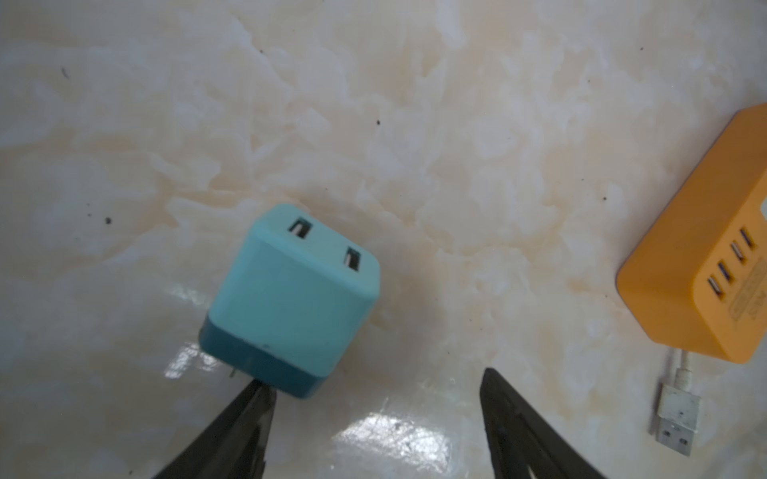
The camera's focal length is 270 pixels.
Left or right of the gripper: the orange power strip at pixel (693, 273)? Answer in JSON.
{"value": "right"}
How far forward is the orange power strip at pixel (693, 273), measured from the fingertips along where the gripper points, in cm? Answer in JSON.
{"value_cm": 3.0}
